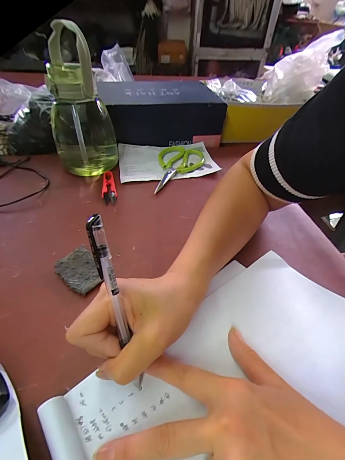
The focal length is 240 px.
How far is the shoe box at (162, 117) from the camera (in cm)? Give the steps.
Opposite edges: (108, 113), (227, 109)
Actual size ≈ 31.2 cm
Size in the image = √((227 - 108)² + (113 - 109)²) = 119 px
Distance = focal length · actual size / size in the image = 240 · 31.2 / 119 = 62.9 cm
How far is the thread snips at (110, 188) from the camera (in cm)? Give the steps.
Opposite edges: (108, 171), (108, 204)
Actual size ≈ 6.3 cm
Size in the image = 204 - 171 = 33 px
Distance = focal length · actual size / size in the image = 240 · 6.3 / 33 = 45.8 cm
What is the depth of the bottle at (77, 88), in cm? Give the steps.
Opposite edges: (54, 19), (94, 176)
Actual size ≈ 30.6 cm
Size in the image = √((94 - 54)² + (176 - 19)²) = 162 px
Distance = focal length · actual size / size in the image = 240 · 30.6 / 162 = 45.3 cm
